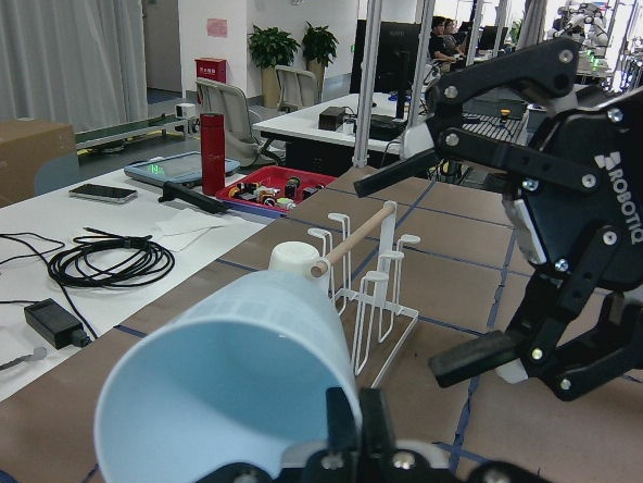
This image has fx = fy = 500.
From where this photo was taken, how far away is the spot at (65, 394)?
Somewhere near 0.584 meters.

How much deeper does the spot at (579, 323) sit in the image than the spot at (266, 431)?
By about 0.098 meters.

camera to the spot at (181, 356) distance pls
I'd estimate 0.185 meters.

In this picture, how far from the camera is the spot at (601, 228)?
0.206 meters or so.

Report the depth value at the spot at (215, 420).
Depth: 0.190 meters.

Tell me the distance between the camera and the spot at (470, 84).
Around 0.203 meters.

